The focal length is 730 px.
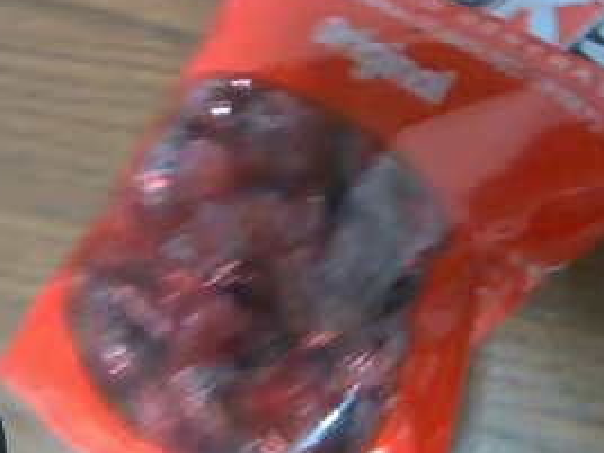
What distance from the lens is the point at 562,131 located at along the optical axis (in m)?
0.131

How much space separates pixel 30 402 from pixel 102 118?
0.075 metres

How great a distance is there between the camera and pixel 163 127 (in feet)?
0.547

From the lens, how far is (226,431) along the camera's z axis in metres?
0.146

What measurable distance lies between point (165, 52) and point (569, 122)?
0.104 metres

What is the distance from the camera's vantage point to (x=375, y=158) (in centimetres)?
14.0

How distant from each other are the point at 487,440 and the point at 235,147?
0.085 metres

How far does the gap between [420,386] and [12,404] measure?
115 mm

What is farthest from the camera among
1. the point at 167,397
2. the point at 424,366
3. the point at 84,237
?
the point at 84,237

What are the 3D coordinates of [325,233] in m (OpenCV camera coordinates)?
(0.005, 0.001, 0.141)

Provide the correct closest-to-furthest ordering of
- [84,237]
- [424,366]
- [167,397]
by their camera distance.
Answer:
1. [424,366]
2. [167,397]
3. [84,237]

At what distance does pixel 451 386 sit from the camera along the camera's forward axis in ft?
0.439

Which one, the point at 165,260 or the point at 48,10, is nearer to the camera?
the point at 165,260

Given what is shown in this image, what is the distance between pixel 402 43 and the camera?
0.143m

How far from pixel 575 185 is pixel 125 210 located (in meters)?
0.096

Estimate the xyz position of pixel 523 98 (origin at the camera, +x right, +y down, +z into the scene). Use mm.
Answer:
(41, -24, 133)

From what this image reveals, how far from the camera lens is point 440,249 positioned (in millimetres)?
133

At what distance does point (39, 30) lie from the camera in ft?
0.643

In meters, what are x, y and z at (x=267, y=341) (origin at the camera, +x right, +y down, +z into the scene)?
(-0.007, 0.022, 0.144)

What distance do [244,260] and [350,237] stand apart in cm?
2.3

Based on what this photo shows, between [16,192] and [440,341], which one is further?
[16,192]

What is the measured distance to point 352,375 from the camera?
5.33 inches

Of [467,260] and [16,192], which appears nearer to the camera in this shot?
[467,260]
